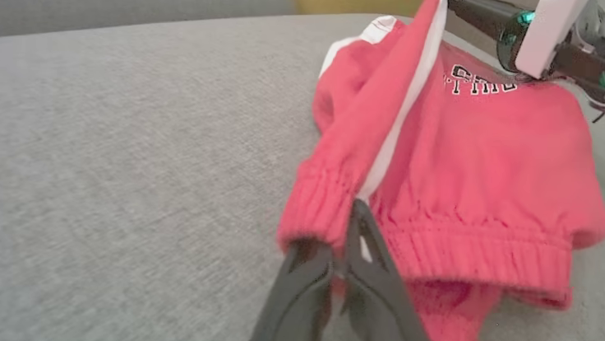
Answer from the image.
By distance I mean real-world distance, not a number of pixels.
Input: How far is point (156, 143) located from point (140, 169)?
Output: 1.8cm
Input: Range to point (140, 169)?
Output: 15.6cm
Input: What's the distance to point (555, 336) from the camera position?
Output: 15.9cm
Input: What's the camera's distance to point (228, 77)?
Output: 23.3cm
